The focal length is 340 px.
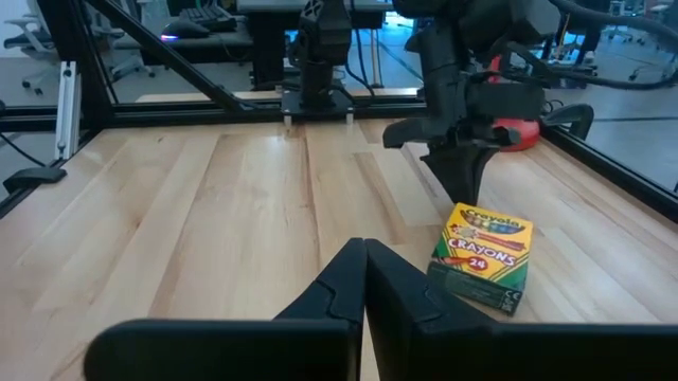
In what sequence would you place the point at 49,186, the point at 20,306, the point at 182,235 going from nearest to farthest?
the point at 20,306 → the point at 182,235 → the point at 49,186

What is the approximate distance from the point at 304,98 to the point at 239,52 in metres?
0.453

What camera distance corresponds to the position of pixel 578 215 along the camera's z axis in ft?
1.249

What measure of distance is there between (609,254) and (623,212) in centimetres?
9.4

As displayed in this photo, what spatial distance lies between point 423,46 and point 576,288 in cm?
26.5

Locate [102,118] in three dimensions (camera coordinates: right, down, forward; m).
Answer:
(-0.386, -0.124, 0.560)

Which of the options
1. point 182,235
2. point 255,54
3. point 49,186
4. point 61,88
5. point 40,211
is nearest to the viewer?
point 182,235

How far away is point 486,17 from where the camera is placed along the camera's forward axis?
1.011 feet

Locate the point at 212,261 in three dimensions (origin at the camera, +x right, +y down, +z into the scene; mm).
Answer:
(-113, 63, 313)

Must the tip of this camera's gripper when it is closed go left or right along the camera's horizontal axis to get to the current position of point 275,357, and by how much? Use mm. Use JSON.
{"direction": "left", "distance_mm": 17}

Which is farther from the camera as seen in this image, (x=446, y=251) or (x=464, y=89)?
(x=464, y=89)

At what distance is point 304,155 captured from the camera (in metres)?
0.495

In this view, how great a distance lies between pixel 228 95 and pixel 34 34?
4.788m

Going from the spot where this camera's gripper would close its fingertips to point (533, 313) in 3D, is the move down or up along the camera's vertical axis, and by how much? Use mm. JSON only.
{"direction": "down", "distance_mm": 77}

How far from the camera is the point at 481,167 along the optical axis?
1.192 feet

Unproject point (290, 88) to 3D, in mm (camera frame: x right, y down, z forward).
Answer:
(-88, -203, 663)

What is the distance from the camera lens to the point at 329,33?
51.7 centimetres

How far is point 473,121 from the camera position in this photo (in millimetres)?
324

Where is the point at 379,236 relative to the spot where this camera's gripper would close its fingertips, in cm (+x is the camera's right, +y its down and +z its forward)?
(3.4, 2.6, 23.8)

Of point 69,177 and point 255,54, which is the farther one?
point 255,54

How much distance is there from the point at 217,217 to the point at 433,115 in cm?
24.5

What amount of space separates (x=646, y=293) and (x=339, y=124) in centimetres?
45.4

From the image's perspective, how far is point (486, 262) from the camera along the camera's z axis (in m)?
0.274

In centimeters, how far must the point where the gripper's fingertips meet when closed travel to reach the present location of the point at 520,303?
23.0

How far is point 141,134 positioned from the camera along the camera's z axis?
0.547m

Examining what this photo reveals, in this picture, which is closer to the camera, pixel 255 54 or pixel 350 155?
pixel 350 155

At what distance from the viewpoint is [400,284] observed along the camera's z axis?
0.073 m
